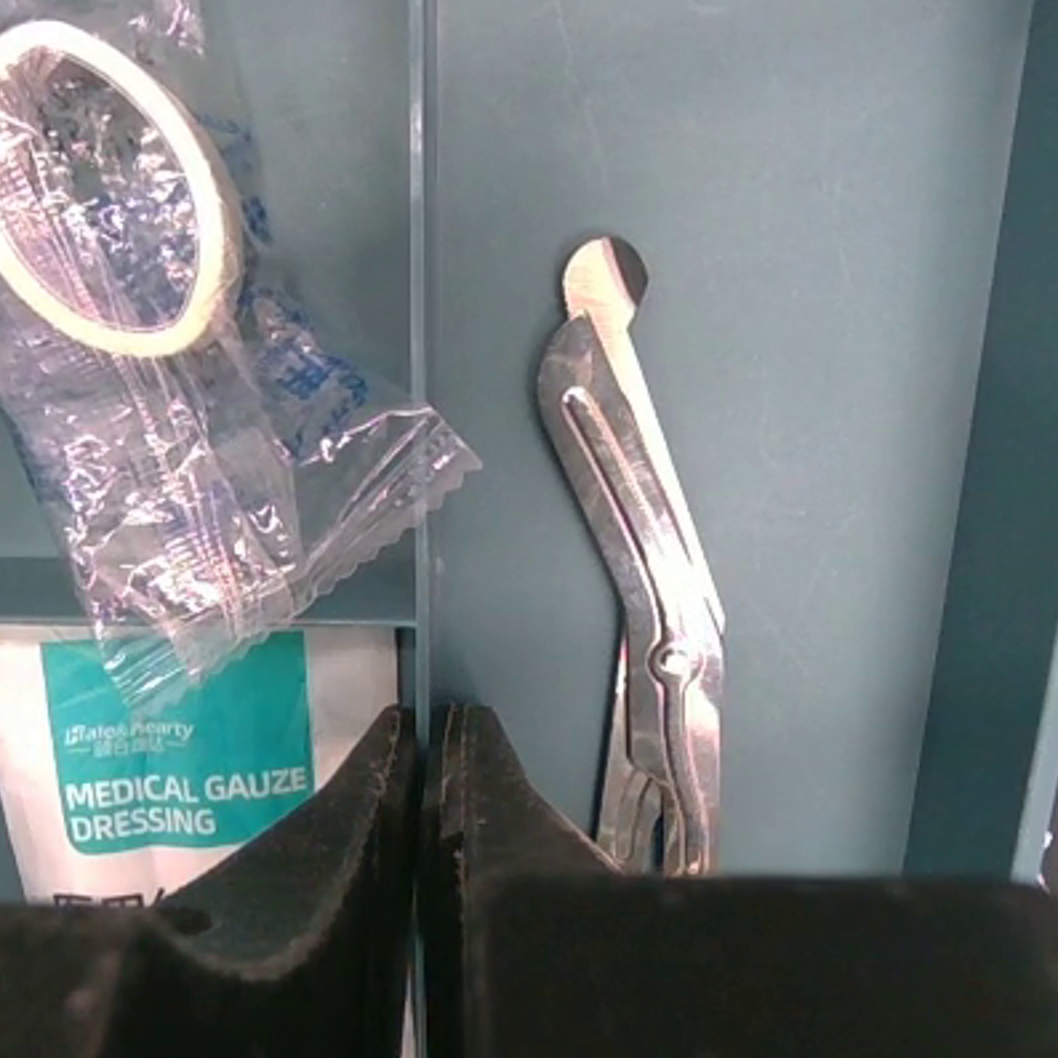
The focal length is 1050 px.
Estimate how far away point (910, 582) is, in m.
0.15
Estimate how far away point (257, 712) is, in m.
0.14
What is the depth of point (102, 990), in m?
0.03
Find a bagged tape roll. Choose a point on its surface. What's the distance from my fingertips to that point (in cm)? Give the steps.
Where the fingertips would meet: at (429, 725), depth ≈ 14.9 cm
Bagged tape roll: at (49, 235), depth ≈ 11.8 cm
Ahead = object depth - fingertip depth = 11.8 - 14.9 = -3.1 cm
Right of the fingertips ≈ -4.1 cm
Down from the fingertips ≈ -5.9 cm
Total distance = √(ahead² + right² + down²) = √((-3.1)² + (-4.1)² + (-5.9)²) = 7.8 cm
